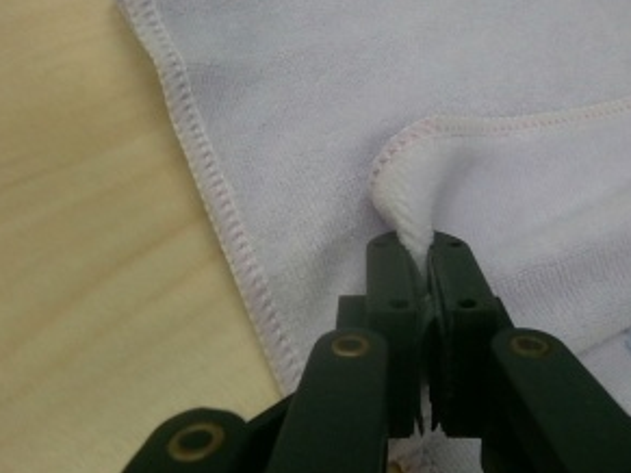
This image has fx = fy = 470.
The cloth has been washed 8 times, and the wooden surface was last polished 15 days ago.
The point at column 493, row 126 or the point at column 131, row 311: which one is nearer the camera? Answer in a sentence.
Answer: Weighing the point at column 493, row 126 against the point at column 131, row 311 for camera distance, the nearer is the point at column 131, row 311.
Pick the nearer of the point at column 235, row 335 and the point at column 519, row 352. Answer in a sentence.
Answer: When the point at column 235, row 335 and the point at column 519, row 352 are compared by distance to the camera, the closer is the point at column 519, row 352.
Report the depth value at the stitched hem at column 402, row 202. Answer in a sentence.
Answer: From the viewpoint of this photo, the stitched hem at column 402, row 202 is 10.5 centimeters away.
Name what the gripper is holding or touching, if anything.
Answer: A fold of the pale cloth
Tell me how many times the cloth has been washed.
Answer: 8 times
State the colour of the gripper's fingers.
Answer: The gripper's fingers are black.
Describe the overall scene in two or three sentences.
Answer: A pale cloth with stitched edges lies on a light wooden surface, with part of it folded over. A dark gripper with brass-coloured rings at its joints reaches in from the bottom of the view and pinches a fold of the cloth.
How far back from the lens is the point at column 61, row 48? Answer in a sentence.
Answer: The point at column 61, row 48 lies at roughly 14.4 centimeters from the camera.
